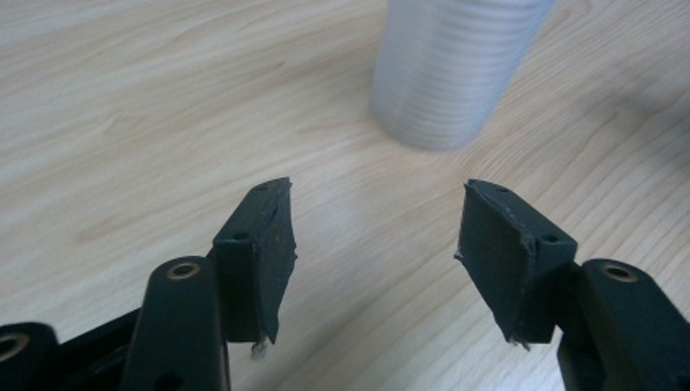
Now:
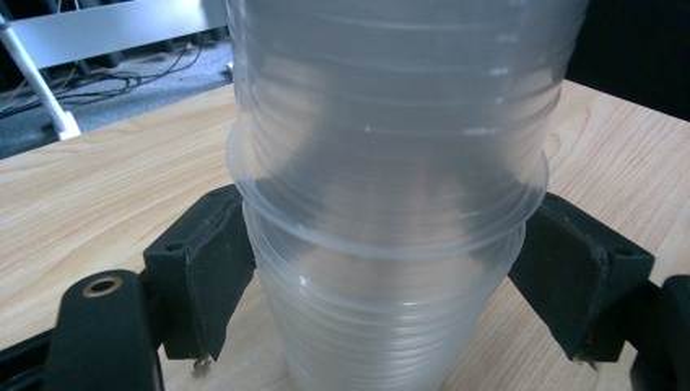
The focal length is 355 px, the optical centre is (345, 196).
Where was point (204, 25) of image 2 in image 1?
out of view
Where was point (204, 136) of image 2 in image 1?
out of view
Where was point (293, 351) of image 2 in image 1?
[390, 80]
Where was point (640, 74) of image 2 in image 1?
out of view
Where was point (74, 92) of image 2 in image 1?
out of view
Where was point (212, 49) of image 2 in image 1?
out of view
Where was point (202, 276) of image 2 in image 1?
on the gripper
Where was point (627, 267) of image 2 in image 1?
on the gripper
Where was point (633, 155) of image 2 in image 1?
[651, 25]
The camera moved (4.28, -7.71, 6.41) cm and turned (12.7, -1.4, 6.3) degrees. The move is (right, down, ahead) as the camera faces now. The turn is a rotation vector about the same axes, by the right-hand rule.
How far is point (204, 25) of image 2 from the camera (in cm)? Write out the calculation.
Match in image 1: out of view, so can't triangulate
Depth by eye ≈ 147.0 cm
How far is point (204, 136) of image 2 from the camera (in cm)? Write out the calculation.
Match in image 1: out of view, so can't triangulate
Depth by eye ≈ 28.3 cm
